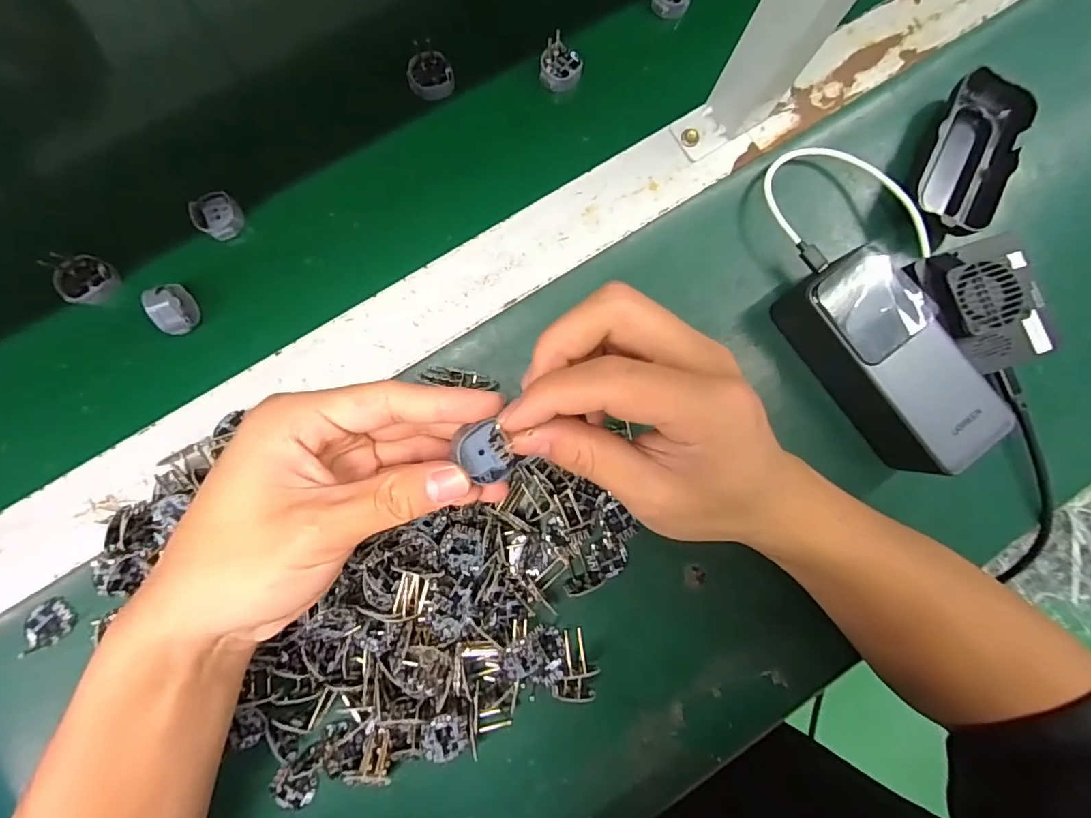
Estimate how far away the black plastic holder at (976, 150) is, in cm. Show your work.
Endpoints: (1005, 78), (944, 230)
True span ≈ 10.8 cm
Span in the image = sqrt((1005 - 944)^2 + (230 - 78)^2) = 164 px
Focal length ≈ 520 px
Distance from the camera = focal length * true span / span in the image = 520 * 10.8 / 164 = 34.2 cm
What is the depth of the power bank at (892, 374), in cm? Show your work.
Endpoints: (819, 271), (972, 465)
True span ≈ 14.6 cm
Span in the image = sqrt((972 - 819)^2 + (465 - 271)^2) = 247 px
Distance from the camera = focal length * true span / span in the image = 520 * 14.6 / 247 = 30.7 cm
